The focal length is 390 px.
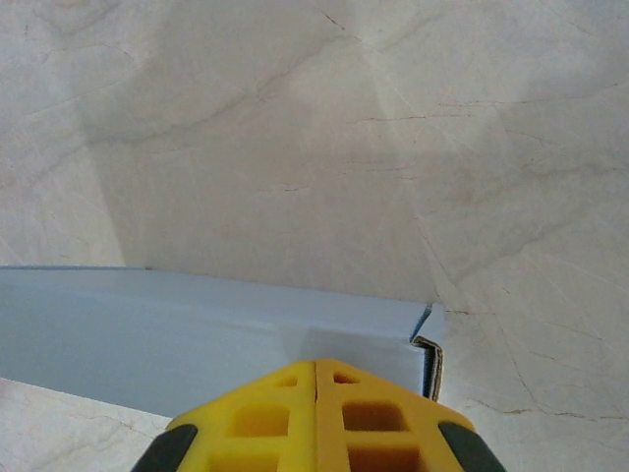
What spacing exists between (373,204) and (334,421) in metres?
0.176

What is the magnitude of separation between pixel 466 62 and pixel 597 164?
89 mm

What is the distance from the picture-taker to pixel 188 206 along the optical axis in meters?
0.271

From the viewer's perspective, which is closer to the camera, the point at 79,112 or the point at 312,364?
the point at 312,364

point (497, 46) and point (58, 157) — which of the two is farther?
point (58, 157)

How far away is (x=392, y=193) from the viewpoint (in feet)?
0.743

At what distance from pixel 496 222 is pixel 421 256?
4.3cm

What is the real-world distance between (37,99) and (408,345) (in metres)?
0.384

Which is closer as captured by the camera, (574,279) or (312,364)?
(312,364)

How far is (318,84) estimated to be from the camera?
9.80 inches

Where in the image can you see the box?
(197, 334)

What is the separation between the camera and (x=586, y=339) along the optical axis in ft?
0.618

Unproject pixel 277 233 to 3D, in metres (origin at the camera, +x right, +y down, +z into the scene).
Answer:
(-0.021, -0.003, 0.247)

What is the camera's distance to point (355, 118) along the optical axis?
9.39 inches

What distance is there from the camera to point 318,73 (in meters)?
0.250

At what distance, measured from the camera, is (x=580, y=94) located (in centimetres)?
20.0

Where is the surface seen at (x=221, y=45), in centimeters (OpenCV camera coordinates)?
(-6.4, -13.8, 27.7)

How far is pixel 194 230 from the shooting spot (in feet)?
0.876
